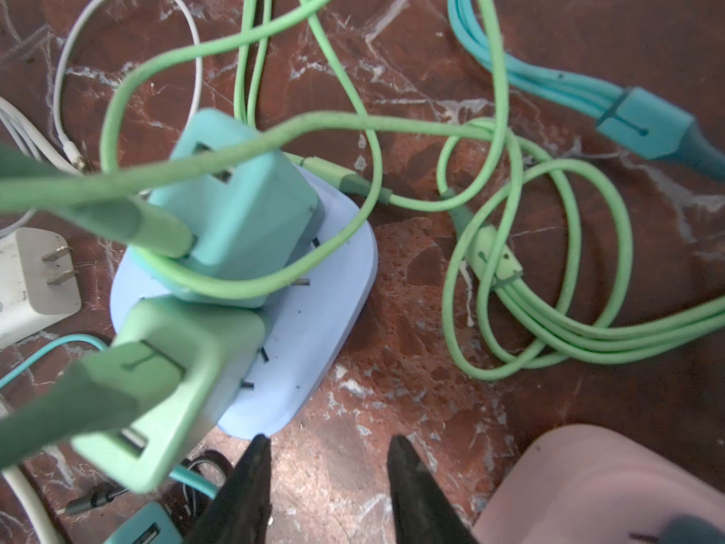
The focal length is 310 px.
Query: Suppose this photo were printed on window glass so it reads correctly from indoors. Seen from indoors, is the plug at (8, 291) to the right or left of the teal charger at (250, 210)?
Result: left
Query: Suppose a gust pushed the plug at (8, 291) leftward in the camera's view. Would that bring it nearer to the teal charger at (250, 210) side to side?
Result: no
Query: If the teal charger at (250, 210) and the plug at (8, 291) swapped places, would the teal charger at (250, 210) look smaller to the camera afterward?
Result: yes
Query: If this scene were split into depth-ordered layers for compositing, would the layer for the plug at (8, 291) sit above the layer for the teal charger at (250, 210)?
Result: no
